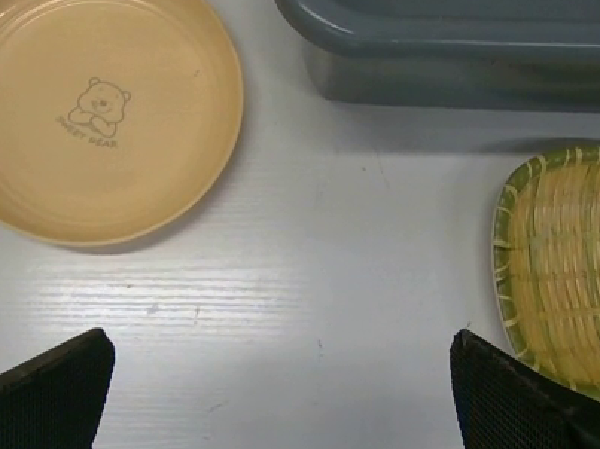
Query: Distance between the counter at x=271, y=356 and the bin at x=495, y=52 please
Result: I'd say 223 millimetres.
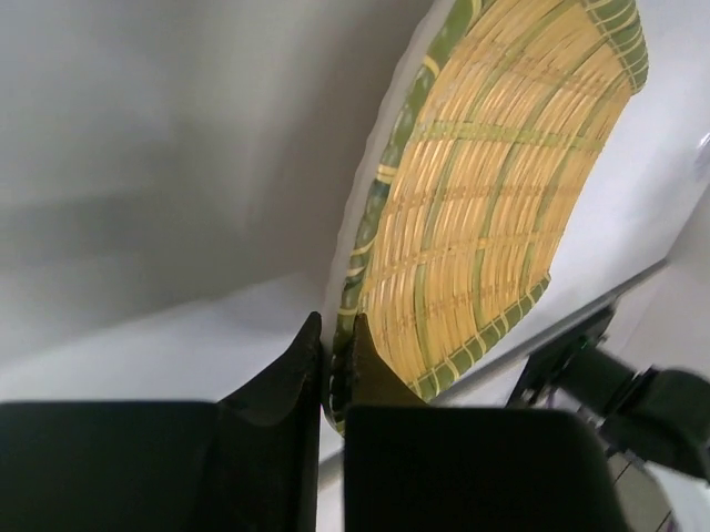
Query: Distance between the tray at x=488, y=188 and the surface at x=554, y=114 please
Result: I'd say 48 millimetres.
